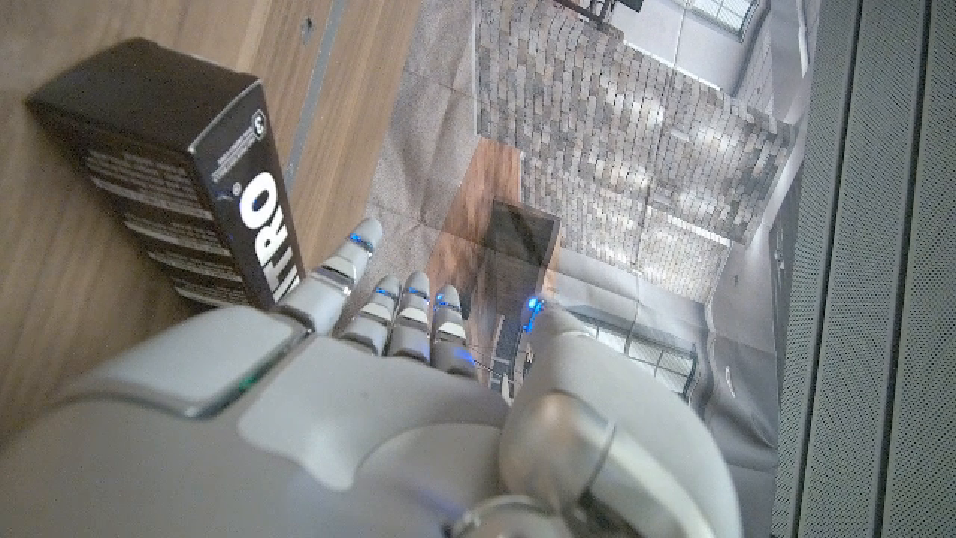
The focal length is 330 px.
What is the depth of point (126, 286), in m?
0.131
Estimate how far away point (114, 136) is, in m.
0.093
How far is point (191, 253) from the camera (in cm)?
13.0
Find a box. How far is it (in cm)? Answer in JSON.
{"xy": [171, 165], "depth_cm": 9.7}
